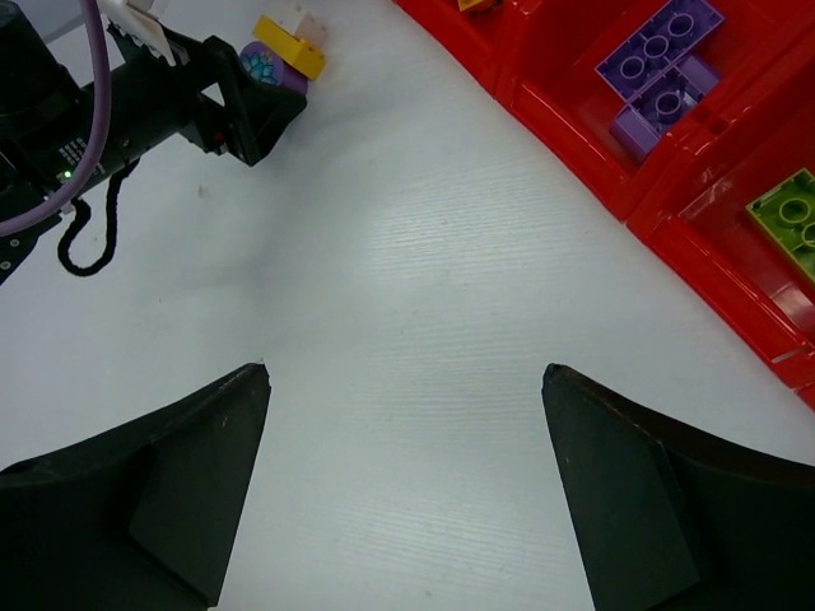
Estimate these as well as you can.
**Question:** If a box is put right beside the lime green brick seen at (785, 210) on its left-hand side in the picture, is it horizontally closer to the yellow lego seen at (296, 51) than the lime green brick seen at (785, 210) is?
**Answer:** yes

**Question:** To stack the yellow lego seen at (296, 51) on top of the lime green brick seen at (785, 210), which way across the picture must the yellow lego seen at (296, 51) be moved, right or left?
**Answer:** right

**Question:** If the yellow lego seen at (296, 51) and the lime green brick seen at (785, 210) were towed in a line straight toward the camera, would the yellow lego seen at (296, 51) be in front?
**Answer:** no

